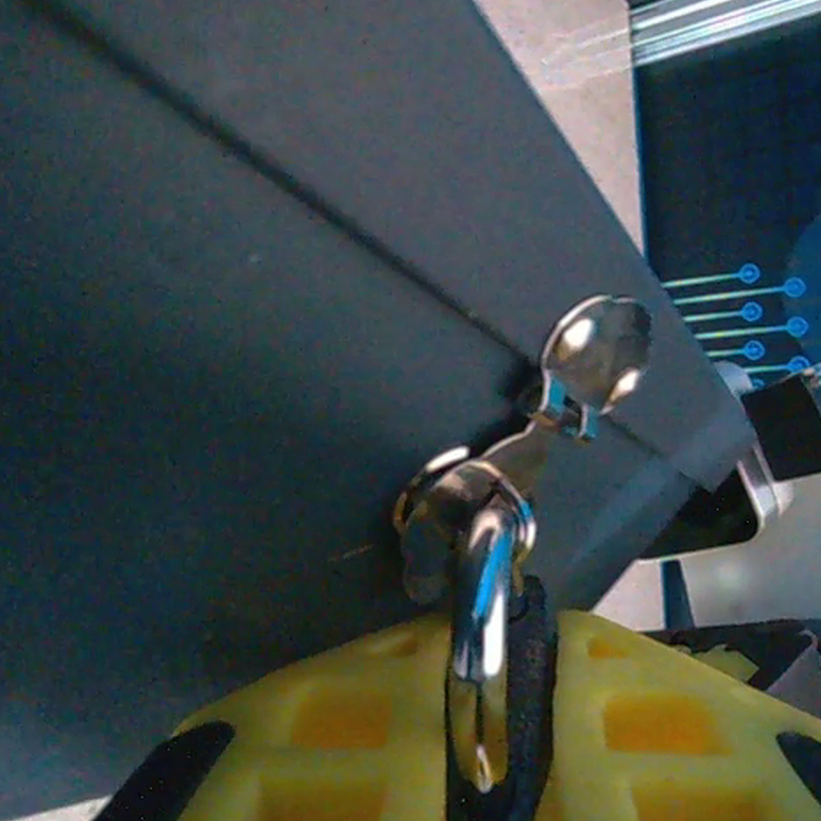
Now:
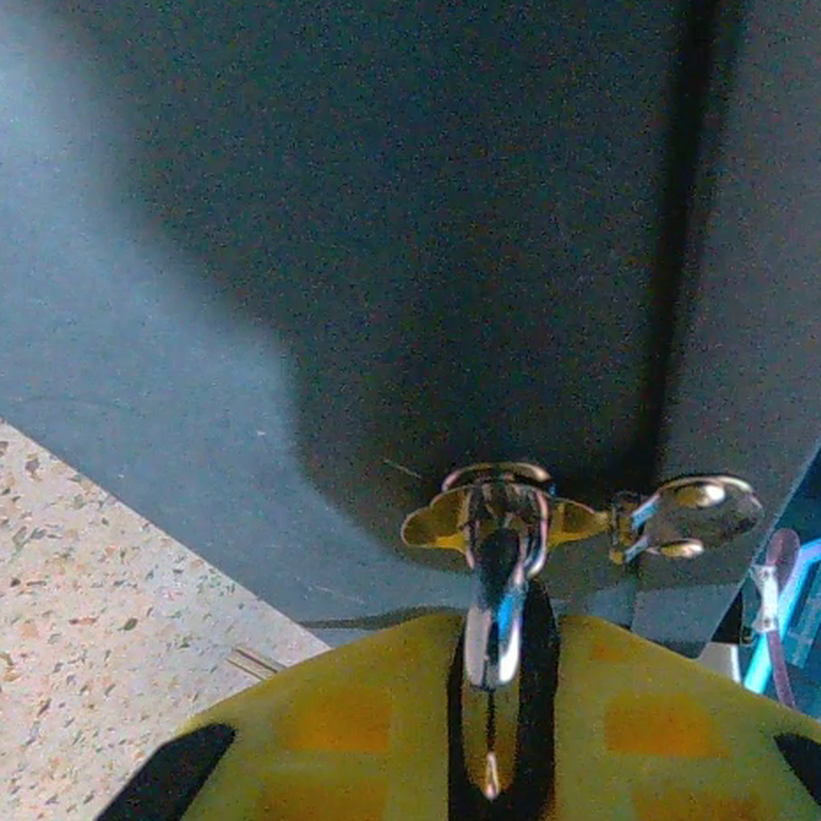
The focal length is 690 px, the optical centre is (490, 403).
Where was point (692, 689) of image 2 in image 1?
on the gripper
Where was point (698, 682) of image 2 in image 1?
on the gripper
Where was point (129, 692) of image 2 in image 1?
out of view
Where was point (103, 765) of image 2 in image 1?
out of view
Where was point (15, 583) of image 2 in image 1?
out of view
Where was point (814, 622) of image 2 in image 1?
out of view
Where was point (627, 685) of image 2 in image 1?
on the gripper
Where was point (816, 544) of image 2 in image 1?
out of view
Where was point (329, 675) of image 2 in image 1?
on the gripper
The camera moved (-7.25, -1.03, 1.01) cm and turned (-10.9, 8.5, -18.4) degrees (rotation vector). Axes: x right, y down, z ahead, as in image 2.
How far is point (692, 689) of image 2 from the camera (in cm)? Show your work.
In image 1: it moves with the camera, so can't triangulate
Depth ≈ 7.0 cm
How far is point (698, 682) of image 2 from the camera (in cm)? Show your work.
In image 1: it moves with the camera, so can't triangulate
Depth ≈ 7.1 cm
